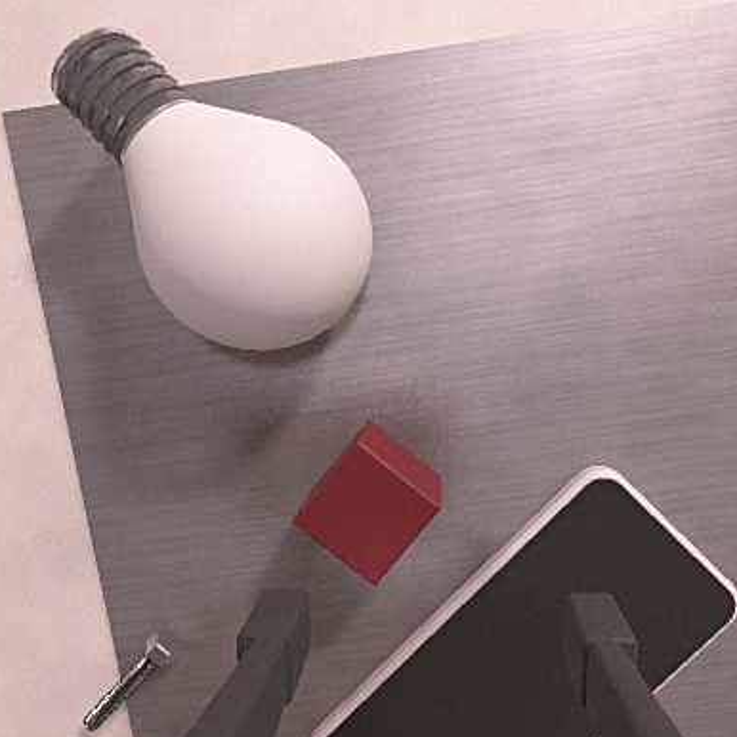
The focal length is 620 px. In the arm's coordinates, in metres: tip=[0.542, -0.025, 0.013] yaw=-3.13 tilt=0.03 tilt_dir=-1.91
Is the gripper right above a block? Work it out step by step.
Block: at (371, 503)
Where the gripper would land: (436, 503)
Error right in the picture ≈ -0.018 m
Error up in the picture ≈ 0.000 m
Picture right, in the arm's axes = (cos(yaw), sin(yaw)) = (cos(-3.13), sin(-3.13)) = (-1.000, -0.012)
Picture up, in the arm's axes = (-sin(yaw), cos(yaw)) = (0.012, -1.000)
Move = error right × picture right + error up × picture up = -0.018 × (-1.000, -0.012) + 0.000 × (0.012, -1.000) = (0.018, 0.000) m
Target = tip + move = (0.542, -0.025) + (0.018, 0.000) = (0.560, -0.025) m
Length of the move = √(0.018² + 0.000²) = 0.018 m
Lined up (within 0.02 m)? 0.018 < 0.02, so yes
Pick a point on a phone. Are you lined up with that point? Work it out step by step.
Phone: at (503, 669)
Where the gripper would land: (436, 503)
Error right in the picture ≈ 0.022 m
Error up in the picture ≈ -0.062 m
Picture right, in the arm's axes = (cos(yaw), sin(yaw)) = (cos(-3.13), sin(-3.13)) = (-1.000, -0.012)
Picture up, in the arm's axes = (-sin(yaw), cos(yaw)) = (0.012, -1.000)
Move = error right × picture right + error up × picture up = 0.022 × (-1.000, -0.012) + (-0.062) × (0.012, -1.000) = (-0.023, 0.062) m
Target = tip + move = (0.542, -0.025) + (-0.023, 0.062) = (0.519, 0.037) m
Length of the move = √((-0.023)² + 0.062²) = 0.066 m
Lined up (within 0.02 m)? 0.066 ≥ 0.02, so no
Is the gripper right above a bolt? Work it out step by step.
Bolt: at (134, 676)
Where the gripper would land: (436, 503)
Error right in the picture ≈ -0.097 m
Error up in the picture ≈ -0.067 m
Picture right, in the arm's axes = (cos(yaw), sin(yaw)) = (cos(-3.13), sin(-3.13)) = (-1.000, -0.012)
Picture up, in the arm's axes = (-sin(yaw), cos(yaw)) = (0.012, -1.000)
Move = error right × picture right + error up × picture up = -0.097 × (-1.000, -0.012) + (-0.067) × (0.012, -1.000) = (0.096, 0.068) m
Target = tip + move = (0.542, -0.025) + (0.096, 0.068) = (0.638, 0.043) m
Length of the move = √(0.096² + 0.068²) = 0.118 m
Lined up (within 0.02 m)? 0.118 ≥ 0.02, so no
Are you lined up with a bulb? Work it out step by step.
Bulb: at (222, 199)
Where the gripper would land: (436, 503)
Error right in the picture ≈ -0.047 m
Error up in the picture ≈ 0.078 m
Picture right, in the arm's axes = (cos(yaw), sin(yaw)) = (cos(-3.13), sin(-3.13)) = (-1.000, -0.012)
Picture up, in the arm's axes = (-sin(yaw), cos(yaw)) = (0.012, -1.000)
Move = error right × picture right + error up × picture up = -0.047 × (-1.000, -0.012) + 0.078 × (0.012, -1.000) = (0.048, -0.077) m
Target = tip + move = (0.542, -0.025) + (0.048, -0.077) = (0.590, -0.102) m
Length of the move = √(0.048² + (-0.077)²) = 0.091 m
Lined up (within 0.02 m)? 0.091 ≥ 0.02, so no
